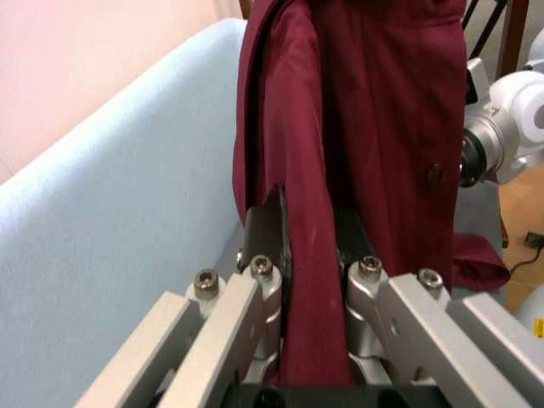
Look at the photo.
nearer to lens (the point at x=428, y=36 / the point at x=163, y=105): point at x=428, y=36
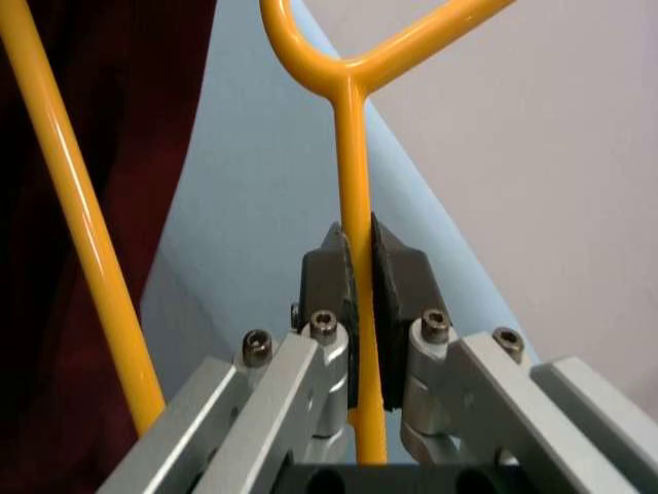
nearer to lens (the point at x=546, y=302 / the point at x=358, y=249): point at x=358, y=249
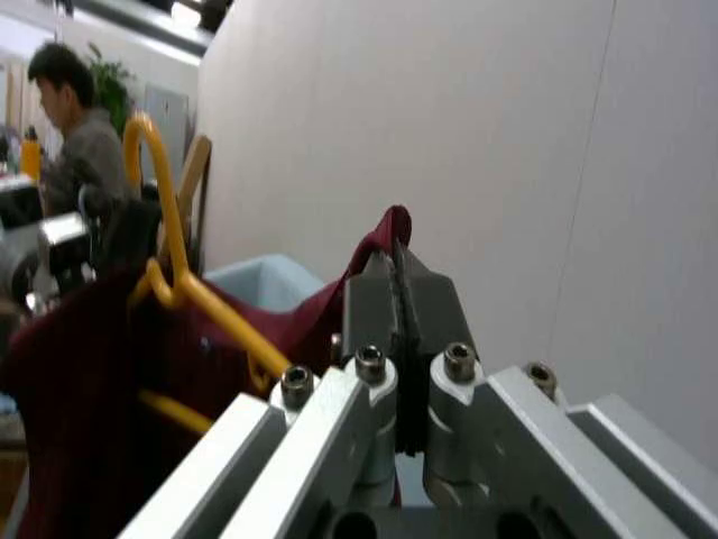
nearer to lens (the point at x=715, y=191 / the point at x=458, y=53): point at x=715, y=191
